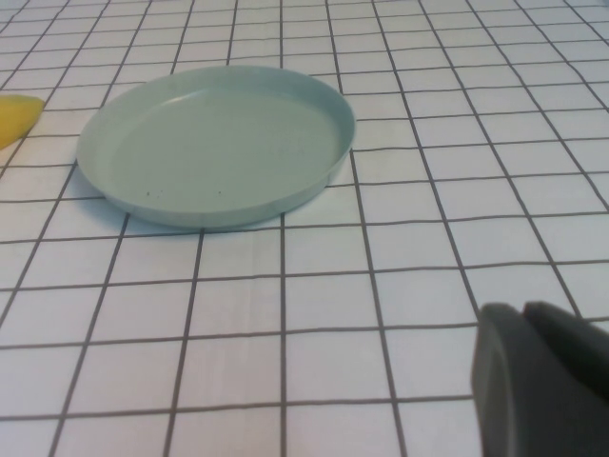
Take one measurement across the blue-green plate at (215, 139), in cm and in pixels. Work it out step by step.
Physical size ≈ 19.0 cm
Edges: (77, 161), (354, 136)
Size in pixels = √((354 − 77)² + (161 − 136)²) = 278 px
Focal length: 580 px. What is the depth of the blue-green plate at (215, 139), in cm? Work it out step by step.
Depth = focal length × physical size ÷ size in pixels = 580 × 19.0 ÷ 278 = 39.6 cm
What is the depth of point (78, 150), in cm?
39.4
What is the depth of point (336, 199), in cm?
38.1
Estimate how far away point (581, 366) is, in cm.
9.0
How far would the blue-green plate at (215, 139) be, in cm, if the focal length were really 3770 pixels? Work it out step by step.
Depth = focal length × physical size ÷ size in pixels = 3770 × 19.0 ÷ 278 = 257.7 cm
